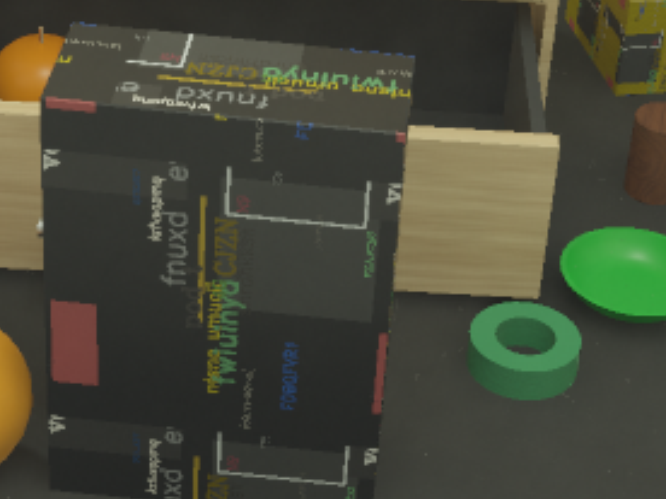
Which is farther from the spot the photo was taken from, the spot at (437, 1) or the box near (220, 268)?
the spot at (437, 1)
How far back from the lens is the spot at (418, 61)? [cm] A rough figure will do. Write numbers in words.
one hundred twenty centimetres
By how much does the camera's distance to the spot at (618, 83) exceed its distance to the spot at (150, 362)? [cm] A rough figure will do. Write numbers in words.
thirty-seven centimetres
Looking at this photo, what's the depth of the spot at (568, 8)? [cm] A rough figure will do. Write numbers in words.
one hundred thirty-four centimetres
